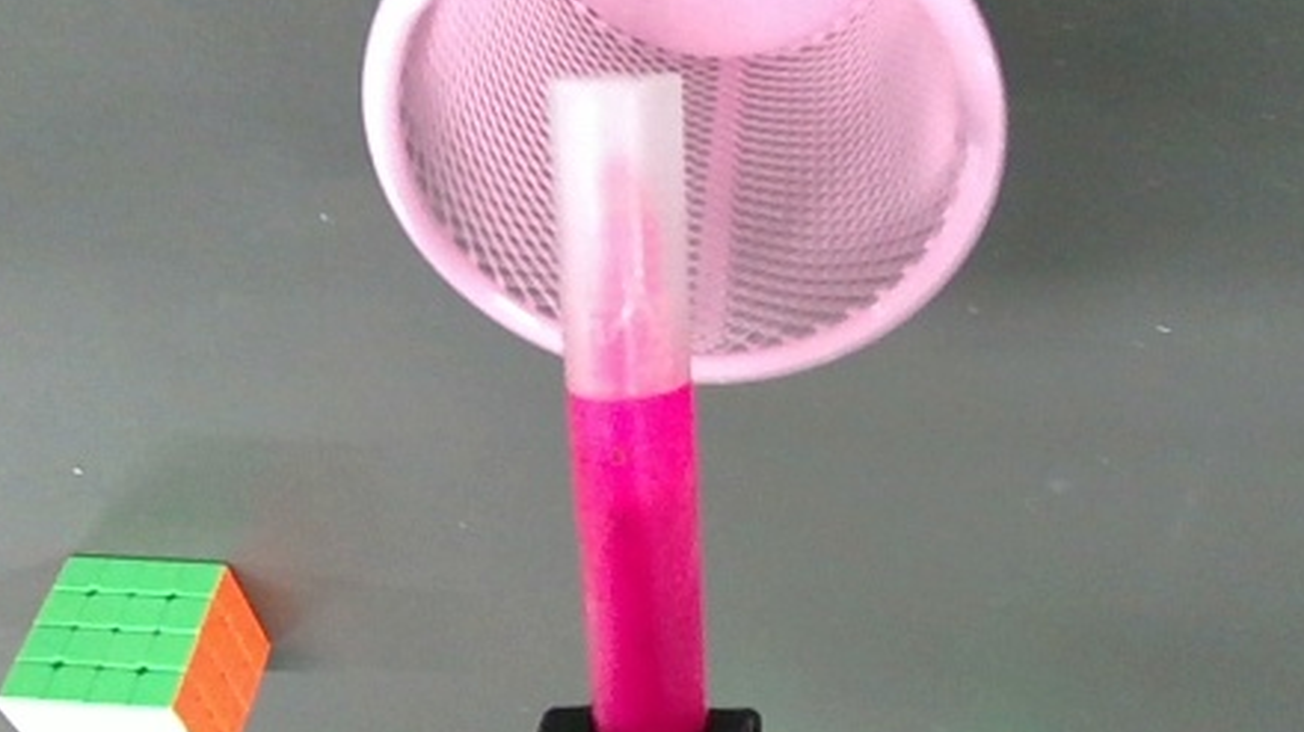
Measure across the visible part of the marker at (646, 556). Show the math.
Physical span ≈ 1.4 cm
Edge pixels: (583, 559), (701, 554)
Span in the image = √((701 − 583)² + (559 − 554)²) = 118 px
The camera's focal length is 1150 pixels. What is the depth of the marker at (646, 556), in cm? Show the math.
Depth = focal length × physical span / span in the image = 1150 × 1.4 / 118 = 13.6 cm
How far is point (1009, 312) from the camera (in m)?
0.307
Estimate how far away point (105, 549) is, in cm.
40.9
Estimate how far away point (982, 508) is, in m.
0.369
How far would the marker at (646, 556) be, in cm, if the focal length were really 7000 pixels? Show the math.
Depth = focal length × physical span / span in the image = 7000 × 1.4 / 118 = 83.1 cm
